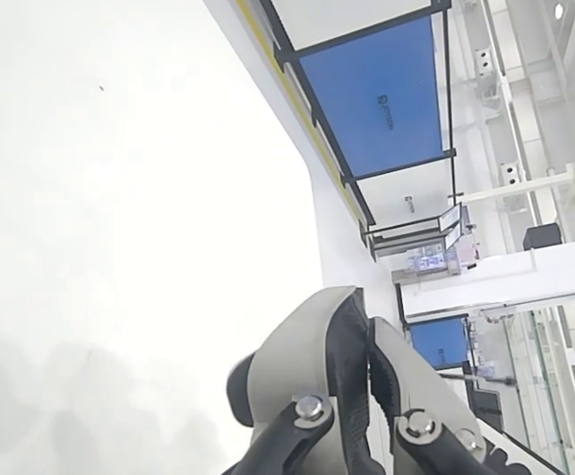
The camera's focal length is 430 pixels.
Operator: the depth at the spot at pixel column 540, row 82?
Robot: The depth is 4703mm.
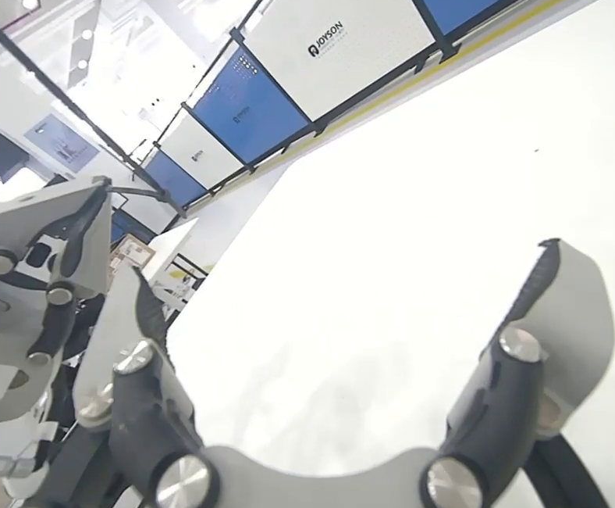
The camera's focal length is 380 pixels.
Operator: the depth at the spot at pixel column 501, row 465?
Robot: The depth is 59mm.
